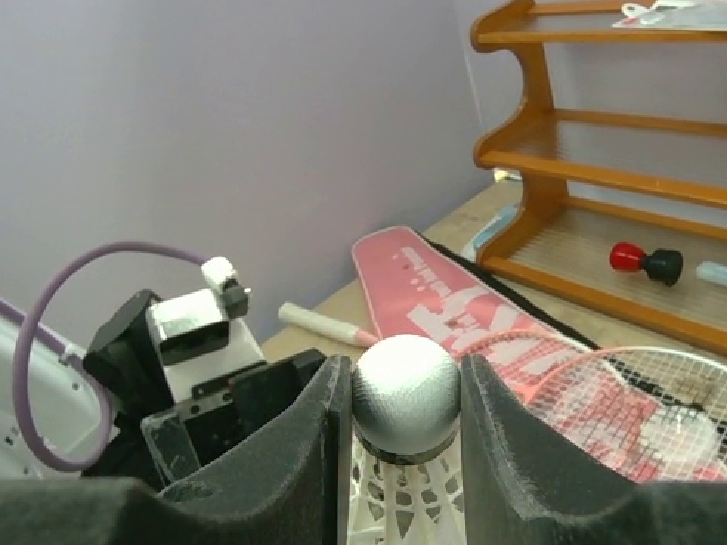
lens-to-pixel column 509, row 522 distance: 0.064 m
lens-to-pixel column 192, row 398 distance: 0.393 m
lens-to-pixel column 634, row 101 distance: 0.768 m
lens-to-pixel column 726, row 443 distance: 0.515 m
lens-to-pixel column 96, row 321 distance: 0.820 m
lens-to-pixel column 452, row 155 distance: 1.065 m
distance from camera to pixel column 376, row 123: 0.965 m
